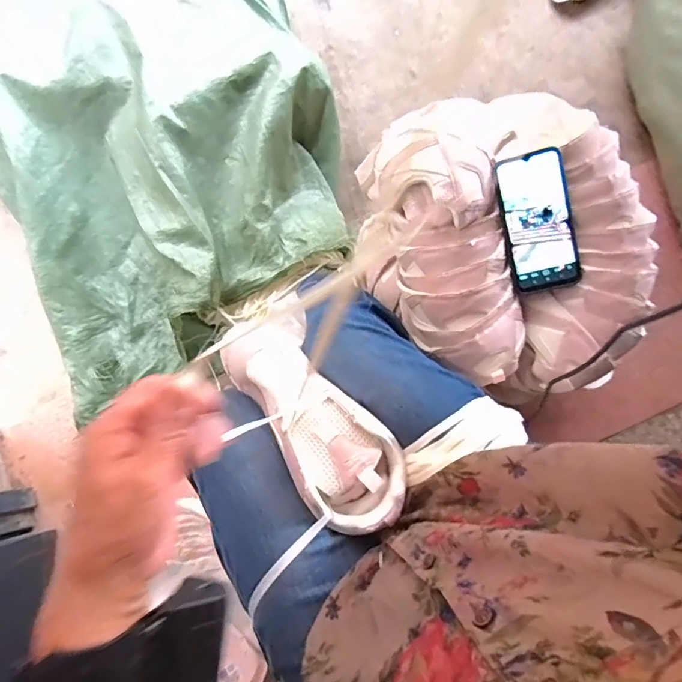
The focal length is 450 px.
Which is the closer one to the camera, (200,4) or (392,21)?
(200,4)

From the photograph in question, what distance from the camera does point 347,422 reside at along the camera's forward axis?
439 mm

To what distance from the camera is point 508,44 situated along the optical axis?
1196 mm

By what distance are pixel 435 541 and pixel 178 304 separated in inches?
22.92

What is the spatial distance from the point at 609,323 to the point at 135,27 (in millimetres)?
906

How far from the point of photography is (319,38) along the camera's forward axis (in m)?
1.192

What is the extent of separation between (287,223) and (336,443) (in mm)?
541

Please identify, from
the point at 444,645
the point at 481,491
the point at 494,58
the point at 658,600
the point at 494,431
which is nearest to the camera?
the point at 658,600

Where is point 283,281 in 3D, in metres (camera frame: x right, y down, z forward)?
(-0.109, -0.111, 0.844)

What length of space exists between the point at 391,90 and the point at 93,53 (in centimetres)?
67.4

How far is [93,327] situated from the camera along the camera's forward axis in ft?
2.897

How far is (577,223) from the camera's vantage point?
551 millimetres

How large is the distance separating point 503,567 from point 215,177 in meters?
0.805

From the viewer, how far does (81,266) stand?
867mm

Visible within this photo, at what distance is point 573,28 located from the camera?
3.956 feet

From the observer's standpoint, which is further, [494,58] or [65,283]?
[494,58]

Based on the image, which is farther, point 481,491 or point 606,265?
point 606,265

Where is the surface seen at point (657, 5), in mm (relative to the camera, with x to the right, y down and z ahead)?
(709, -753, 1009)

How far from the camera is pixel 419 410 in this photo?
1.468ft

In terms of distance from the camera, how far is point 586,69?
1.175 m

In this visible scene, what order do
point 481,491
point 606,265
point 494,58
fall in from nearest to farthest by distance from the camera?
1. point 481,491
2. point 606,265
3. point 494,58

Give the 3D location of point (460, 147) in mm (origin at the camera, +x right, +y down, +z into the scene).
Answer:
(140, -227, 531)

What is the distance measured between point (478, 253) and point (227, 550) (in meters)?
0.425
